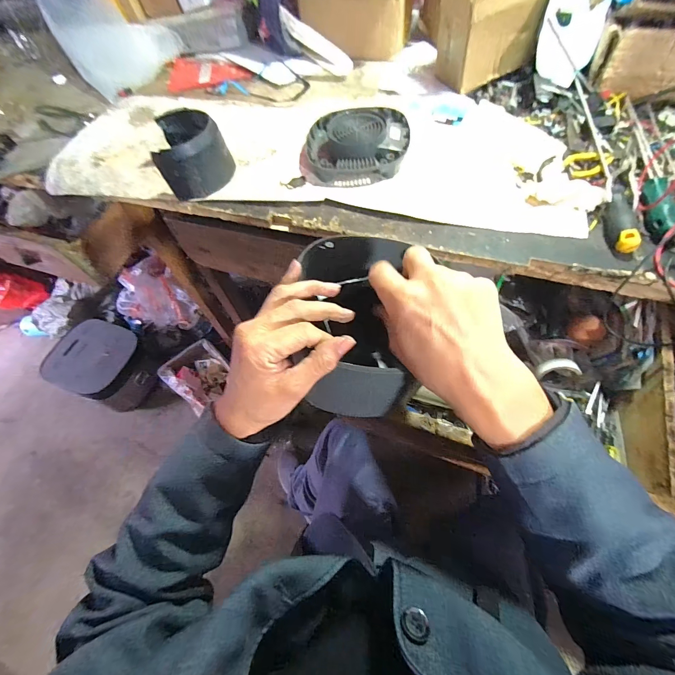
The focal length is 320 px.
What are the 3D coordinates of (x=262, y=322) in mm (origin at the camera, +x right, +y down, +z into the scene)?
(-64, -13, 272)

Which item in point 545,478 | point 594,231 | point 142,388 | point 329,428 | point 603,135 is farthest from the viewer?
point 142,388

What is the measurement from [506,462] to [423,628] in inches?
5.26

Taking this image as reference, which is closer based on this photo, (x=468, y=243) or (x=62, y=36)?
(x=468, y=243)

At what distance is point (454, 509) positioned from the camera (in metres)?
0.553

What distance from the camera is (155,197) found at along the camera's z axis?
0.534m

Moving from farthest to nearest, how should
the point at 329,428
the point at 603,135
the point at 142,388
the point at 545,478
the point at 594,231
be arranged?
the point at 142,388 > the point at 329,428 > the point at 603,135 > the point at 594,231 > the point at 545,478

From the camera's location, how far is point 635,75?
492mm

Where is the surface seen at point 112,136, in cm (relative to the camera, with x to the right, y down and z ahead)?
(-44.2, -39.4, 62.9)

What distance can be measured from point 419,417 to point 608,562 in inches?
8.19

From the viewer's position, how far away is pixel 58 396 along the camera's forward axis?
4.200 feet

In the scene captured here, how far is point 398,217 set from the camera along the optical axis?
46.0cm

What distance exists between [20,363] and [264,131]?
5.057 ft

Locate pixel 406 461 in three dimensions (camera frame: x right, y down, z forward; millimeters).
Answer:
(132, 238, 614)

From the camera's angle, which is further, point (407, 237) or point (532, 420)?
point (407, 237)

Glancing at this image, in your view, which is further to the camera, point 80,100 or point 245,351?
point 80,100

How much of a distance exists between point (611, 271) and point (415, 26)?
715 millimetres

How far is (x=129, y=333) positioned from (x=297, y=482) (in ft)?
2.610

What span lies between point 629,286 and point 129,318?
1462mm

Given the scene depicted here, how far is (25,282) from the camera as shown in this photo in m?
1.297

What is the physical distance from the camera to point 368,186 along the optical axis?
501 mm

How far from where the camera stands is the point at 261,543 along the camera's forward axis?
962 millimetres

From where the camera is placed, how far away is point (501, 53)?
0.549m
